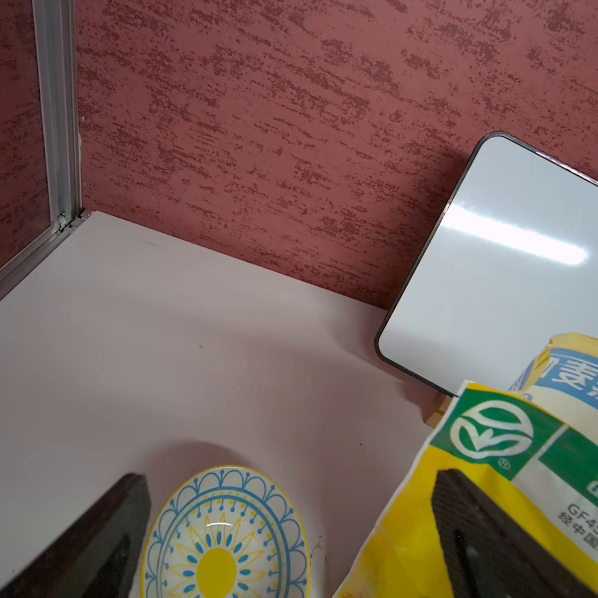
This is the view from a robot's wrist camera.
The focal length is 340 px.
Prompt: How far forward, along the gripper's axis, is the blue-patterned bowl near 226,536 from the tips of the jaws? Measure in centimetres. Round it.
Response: Approximately 11cm.

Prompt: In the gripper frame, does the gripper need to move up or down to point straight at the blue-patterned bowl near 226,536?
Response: Down.

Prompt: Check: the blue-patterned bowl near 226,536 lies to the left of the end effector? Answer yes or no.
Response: Yes.

